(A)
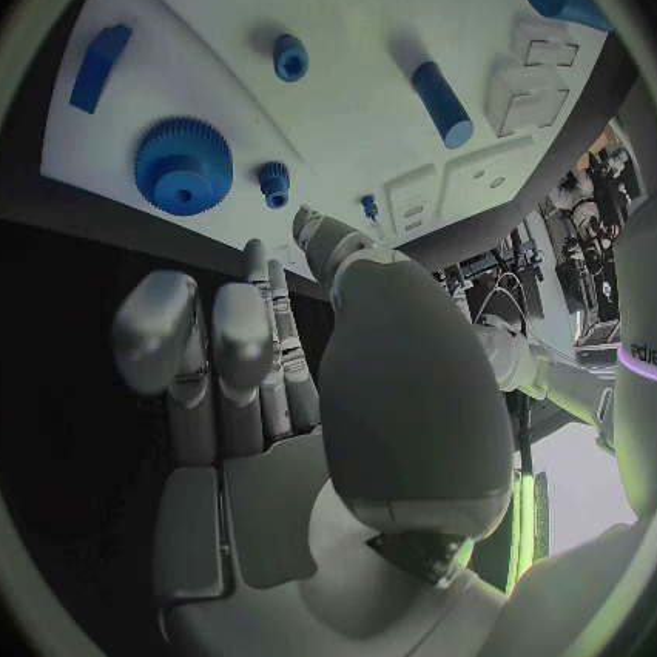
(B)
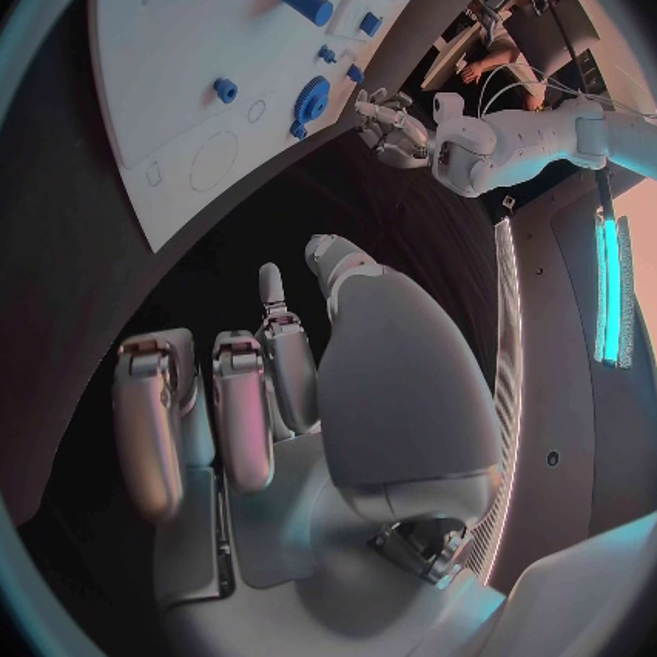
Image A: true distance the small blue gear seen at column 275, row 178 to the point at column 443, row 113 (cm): 10.9
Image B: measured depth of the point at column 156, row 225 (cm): 15.6
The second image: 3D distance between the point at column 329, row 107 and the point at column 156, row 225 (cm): 31.5
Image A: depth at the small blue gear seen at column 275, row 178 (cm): 12.6
